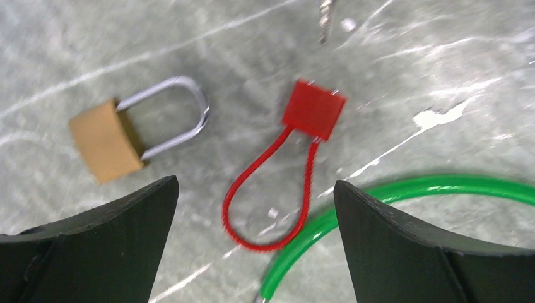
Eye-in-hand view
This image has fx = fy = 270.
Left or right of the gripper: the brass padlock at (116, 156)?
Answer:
Easy: left.
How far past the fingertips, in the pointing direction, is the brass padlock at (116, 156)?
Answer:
4.8 centimetres forward.
